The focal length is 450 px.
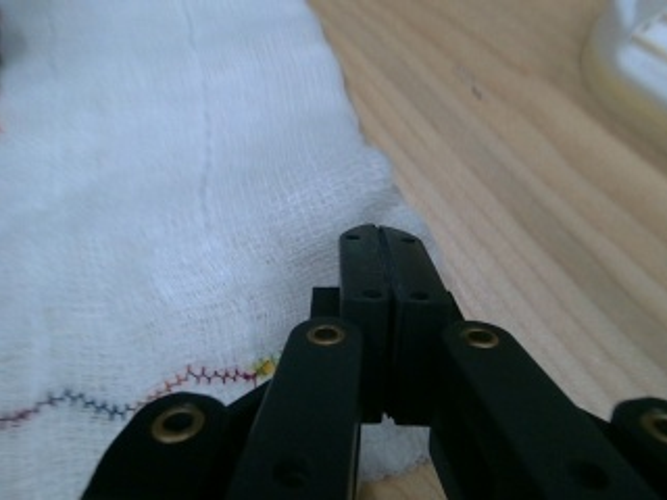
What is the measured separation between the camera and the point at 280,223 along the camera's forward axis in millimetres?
108

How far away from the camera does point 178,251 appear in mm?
118

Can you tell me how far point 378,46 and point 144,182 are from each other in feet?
0.32

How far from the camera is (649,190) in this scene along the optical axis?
13.5 centimetres

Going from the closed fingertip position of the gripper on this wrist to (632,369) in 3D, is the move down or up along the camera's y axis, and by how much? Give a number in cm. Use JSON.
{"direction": "down", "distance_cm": 2.3}

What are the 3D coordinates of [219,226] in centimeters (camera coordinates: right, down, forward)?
(-2.8, -0.6, 11.3)

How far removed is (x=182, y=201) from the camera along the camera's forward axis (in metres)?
0.13

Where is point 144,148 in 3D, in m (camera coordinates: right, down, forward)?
(-0.057, -0.031, 0.138)

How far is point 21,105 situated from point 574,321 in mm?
180

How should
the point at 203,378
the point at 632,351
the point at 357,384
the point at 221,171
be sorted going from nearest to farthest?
the point at 357,384 → the point at 203,378 → the point at 632,351 → the point at 221,171

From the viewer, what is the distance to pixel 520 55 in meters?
0.17

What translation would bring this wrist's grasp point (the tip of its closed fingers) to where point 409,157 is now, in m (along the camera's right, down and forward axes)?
(0.014, -0.036, 0.031)

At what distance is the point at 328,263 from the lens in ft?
0.33

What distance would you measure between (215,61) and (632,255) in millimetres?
142

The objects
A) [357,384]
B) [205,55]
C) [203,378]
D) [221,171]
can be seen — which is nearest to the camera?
[357,384]

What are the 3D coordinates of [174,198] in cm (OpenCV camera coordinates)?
(-4.5, -1.5, 12.9)

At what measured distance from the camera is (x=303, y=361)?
0.06 metres

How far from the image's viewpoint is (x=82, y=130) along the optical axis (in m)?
0.14

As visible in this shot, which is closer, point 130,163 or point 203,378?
point 203,378

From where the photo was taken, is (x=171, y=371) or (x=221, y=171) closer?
(x=171, y=371)

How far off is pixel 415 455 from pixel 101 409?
0.06m

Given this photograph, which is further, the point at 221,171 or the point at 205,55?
the point at 205,55

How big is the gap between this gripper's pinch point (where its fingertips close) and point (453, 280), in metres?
0.03

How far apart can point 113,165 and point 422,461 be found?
117 millimetres

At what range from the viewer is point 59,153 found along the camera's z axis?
0.458ft

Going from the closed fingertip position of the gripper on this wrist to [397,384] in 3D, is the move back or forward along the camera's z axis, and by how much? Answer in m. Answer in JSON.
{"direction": "back", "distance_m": 0.037}
